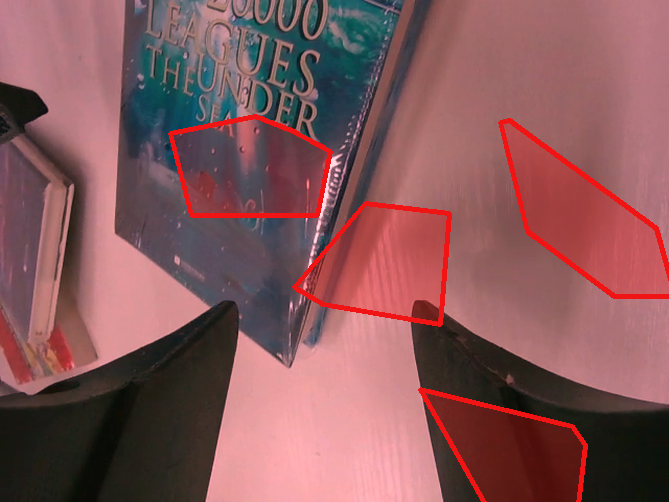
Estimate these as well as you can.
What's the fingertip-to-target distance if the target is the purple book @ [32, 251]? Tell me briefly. Roughly 28.7 centimetres.
